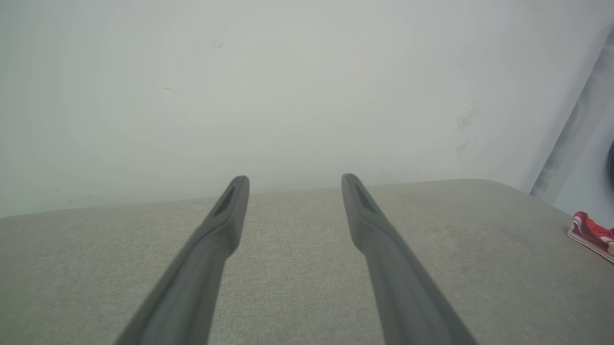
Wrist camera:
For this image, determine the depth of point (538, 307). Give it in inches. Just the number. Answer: 10
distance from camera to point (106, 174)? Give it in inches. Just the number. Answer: 21
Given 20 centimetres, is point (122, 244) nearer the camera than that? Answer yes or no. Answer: No.
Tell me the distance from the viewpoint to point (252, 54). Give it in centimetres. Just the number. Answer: 50
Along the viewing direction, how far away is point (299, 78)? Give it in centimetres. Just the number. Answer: 55
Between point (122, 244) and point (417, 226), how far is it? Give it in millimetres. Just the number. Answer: 412
